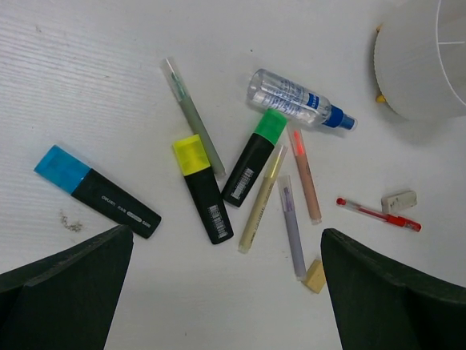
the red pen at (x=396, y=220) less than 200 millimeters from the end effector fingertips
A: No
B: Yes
A
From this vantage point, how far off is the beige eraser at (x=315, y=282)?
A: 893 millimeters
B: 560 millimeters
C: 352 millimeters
C
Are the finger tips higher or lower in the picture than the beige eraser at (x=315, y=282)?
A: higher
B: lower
A
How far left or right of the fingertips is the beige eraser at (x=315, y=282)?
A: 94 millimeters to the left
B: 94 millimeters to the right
B
